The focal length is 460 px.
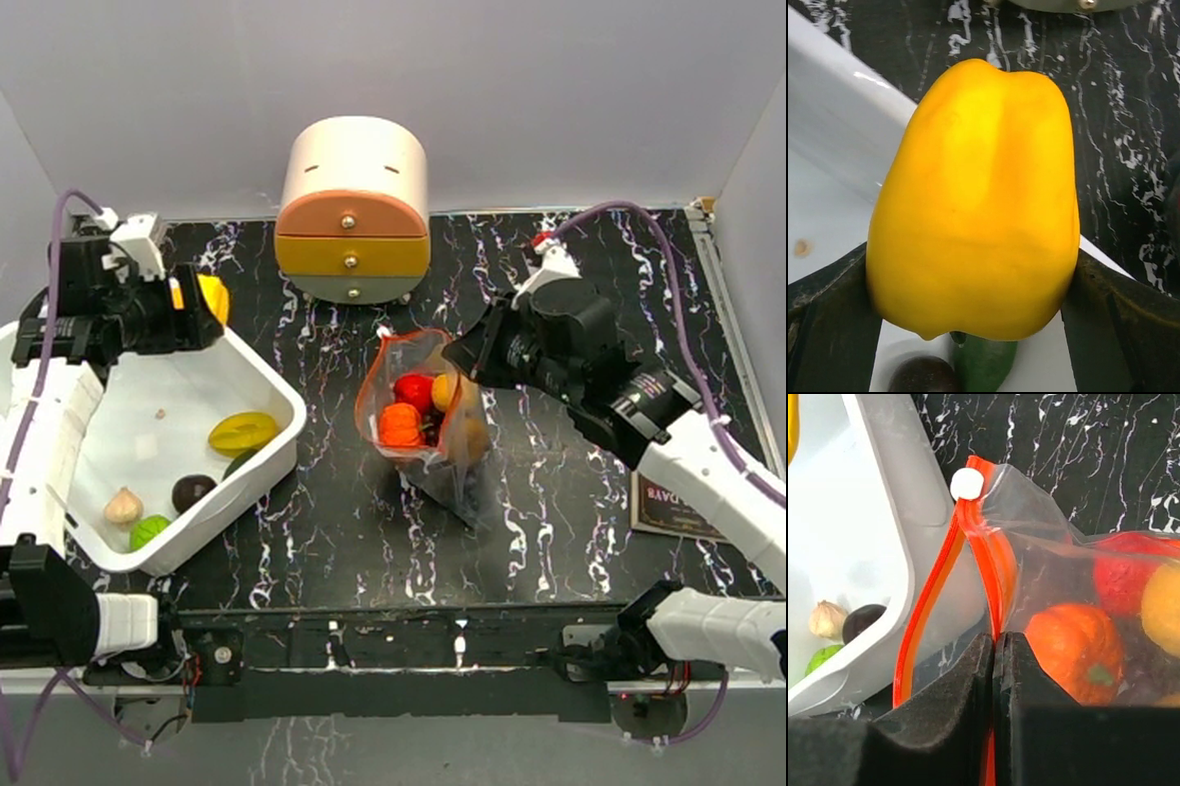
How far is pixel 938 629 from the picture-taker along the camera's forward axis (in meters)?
0.442

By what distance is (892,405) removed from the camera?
492 millimetres

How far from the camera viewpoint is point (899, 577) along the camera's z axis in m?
0.350

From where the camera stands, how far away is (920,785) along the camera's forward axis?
52mm

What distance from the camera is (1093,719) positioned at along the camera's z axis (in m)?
0.033

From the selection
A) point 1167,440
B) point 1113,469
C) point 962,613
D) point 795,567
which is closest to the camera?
point 1167,440

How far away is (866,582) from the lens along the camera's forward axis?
1.965 feet

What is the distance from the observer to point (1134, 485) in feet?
1.291

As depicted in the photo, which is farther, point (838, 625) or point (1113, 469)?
point (838, 625)

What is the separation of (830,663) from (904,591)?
10.1 centimetres

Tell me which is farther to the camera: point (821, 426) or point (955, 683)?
point (821, 426)

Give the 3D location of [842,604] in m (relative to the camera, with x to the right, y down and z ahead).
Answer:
(-0.184, 0.019, 0.620)

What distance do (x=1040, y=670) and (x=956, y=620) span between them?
0.341 metres

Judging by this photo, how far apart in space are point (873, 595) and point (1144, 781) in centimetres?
57.5

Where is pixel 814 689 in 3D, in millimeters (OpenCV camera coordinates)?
(-147, 86, 413)

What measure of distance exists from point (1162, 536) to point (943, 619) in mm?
208

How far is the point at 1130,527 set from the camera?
39.1 centimetres

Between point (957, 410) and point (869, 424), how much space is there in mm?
157

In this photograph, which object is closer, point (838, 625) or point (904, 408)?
point (904, 408)

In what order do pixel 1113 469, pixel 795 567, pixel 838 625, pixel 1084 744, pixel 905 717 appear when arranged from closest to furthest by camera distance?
pixel 1084 744, pixel 905 717, pixel 1113 469, pixel 838 625, pixel 795 567

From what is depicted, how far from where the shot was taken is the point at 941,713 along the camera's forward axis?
83 mm

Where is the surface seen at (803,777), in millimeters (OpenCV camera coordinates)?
(-13, 13, 33)

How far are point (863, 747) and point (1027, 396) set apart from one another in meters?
0.494
